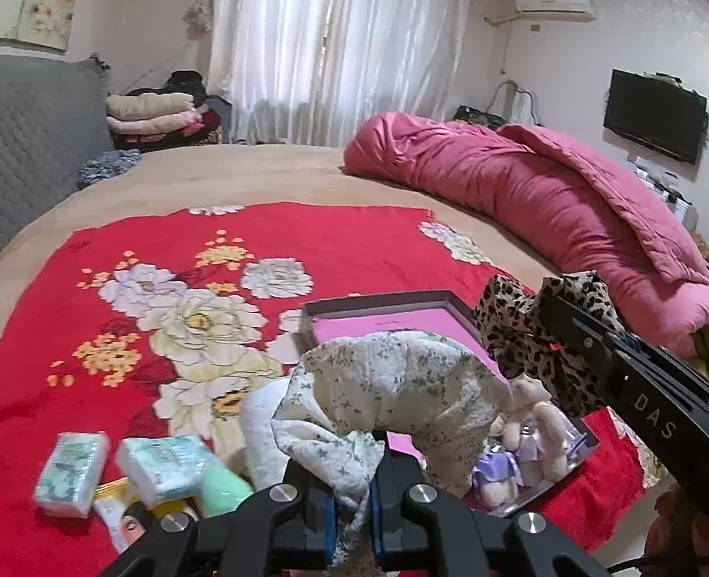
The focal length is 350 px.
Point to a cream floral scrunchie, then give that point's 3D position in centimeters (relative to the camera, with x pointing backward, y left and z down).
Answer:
(393, 386), at (-9.6, -1.1, 2.7)

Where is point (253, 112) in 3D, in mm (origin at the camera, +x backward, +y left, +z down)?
(-2497, 792, -1432)

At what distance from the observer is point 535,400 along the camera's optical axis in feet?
0.899

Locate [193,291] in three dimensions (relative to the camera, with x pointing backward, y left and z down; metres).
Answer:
(-0.478, 0.235, -0.001)

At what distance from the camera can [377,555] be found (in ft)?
0.199

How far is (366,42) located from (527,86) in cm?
150.2

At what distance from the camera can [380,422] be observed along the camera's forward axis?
9.7cm

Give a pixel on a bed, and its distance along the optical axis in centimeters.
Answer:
(256, 173), 111.3 centimeters

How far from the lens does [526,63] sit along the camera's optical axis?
2.545 meters

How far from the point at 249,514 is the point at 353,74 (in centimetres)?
313.2

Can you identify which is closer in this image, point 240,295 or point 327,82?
point 240,295

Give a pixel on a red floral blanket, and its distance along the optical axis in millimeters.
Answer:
(359, 242), 681 millimeters

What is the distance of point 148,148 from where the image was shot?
1557 millimetres

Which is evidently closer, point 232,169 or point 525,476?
point 525,476

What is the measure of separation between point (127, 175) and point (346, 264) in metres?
1.045

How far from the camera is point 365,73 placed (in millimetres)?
2610

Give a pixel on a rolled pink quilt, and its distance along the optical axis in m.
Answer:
(548,190), 0.768 m

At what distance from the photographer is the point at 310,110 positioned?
264.1 centimetres

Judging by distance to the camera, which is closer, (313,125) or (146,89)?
(146,89)

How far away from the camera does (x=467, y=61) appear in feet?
9.240

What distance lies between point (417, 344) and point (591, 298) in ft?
0.389
